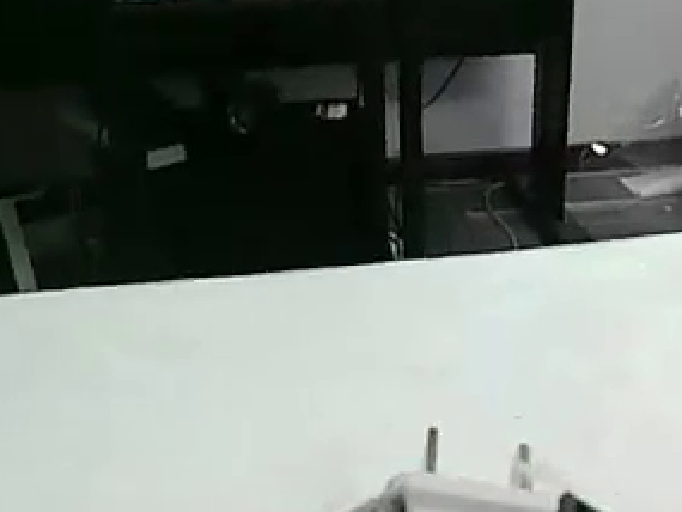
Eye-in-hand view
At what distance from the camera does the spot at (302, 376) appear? Roughly 1.4 feet.
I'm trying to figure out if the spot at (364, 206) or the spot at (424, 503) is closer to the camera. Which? The spot at (424, 503).
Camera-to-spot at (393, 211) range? Roughly 5.2 feet.
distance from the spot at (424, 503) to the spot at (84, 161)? Roughly 5.4 feet.
